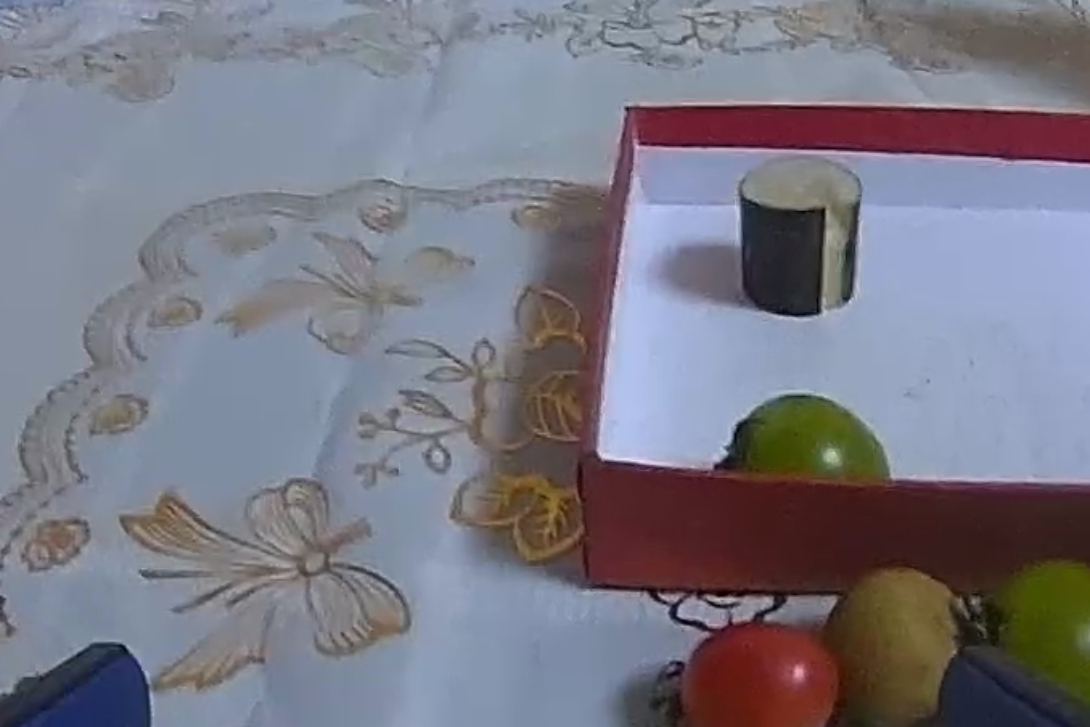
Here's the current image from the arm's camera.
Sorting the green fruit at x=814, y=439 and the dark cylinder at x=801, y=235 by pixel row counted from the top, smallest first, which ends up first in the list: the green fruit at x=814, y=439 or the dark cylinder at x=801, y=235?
The dark cylinder
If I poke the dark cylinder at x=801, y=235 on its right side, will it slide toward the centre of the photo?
Yes
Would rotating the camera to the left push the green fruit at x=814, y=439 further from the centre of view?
Yes
